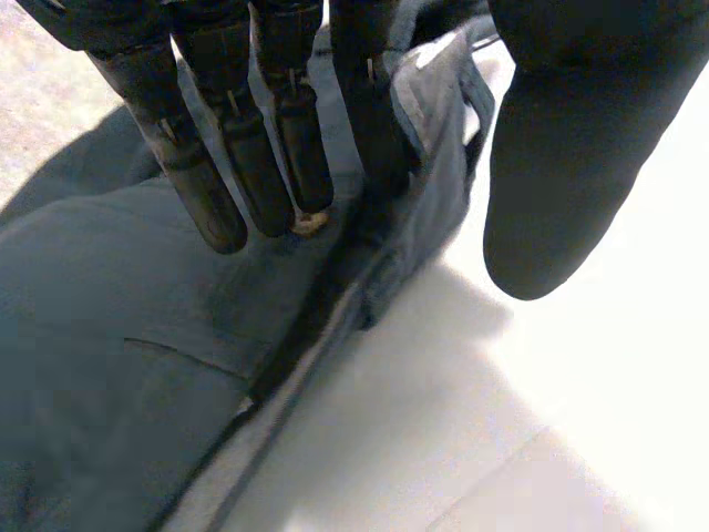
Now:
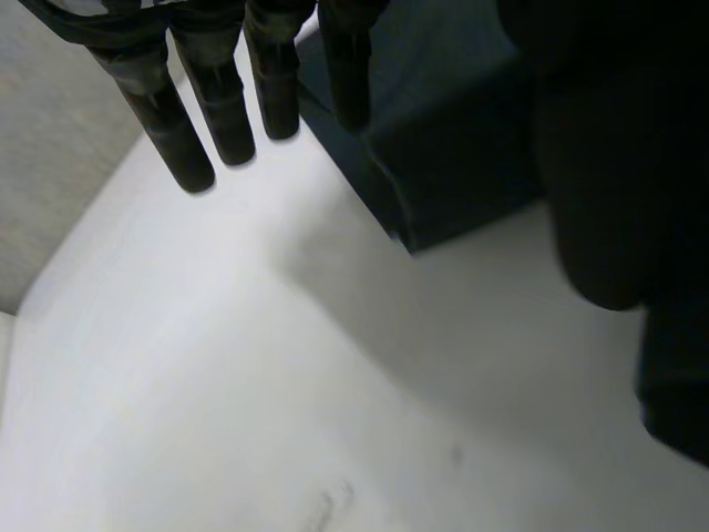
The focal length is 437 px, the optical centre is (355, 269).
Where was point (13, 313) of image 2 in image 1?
out of view
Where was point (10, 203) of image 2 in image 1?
out of view
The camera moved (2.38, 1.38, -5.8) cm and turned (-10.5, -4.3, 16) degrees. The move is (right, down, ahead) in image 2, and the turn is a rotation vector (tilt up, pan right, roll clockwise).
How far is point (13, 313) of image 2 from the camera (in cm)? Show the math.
In image 1: out of view, so can't triangulate
Estimated depth ≈ 58.7 cm
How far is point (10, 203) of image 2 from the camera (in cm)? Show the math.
In image 1: out of view, so can't triangulate
Estimated depth ≈ 54.0 cm
